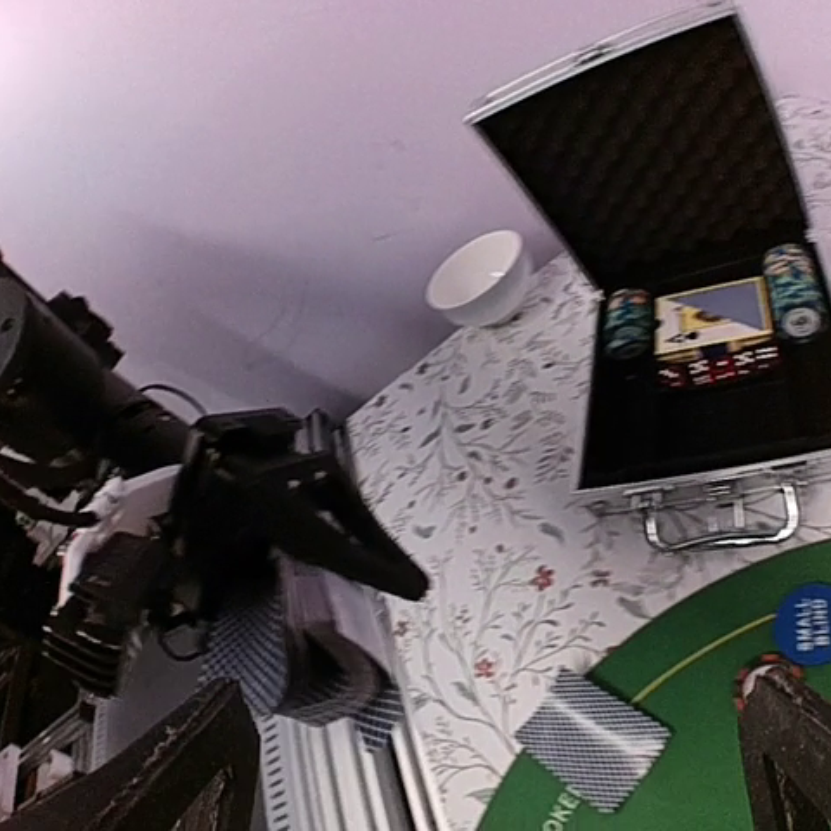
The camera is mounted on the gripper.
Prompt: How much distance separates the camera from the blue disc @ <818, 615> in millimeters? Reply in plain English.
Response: In this image, the depth of the blue disc @ <818, 615> is roughly 282mm.

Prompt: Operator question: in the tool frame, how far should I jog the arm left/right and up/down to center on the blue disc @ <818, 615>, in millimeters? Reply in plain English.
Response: Aligning the claw with the blue disc @ <818, 615> in the gripper's own frame takes 182mm right and 135mm down.

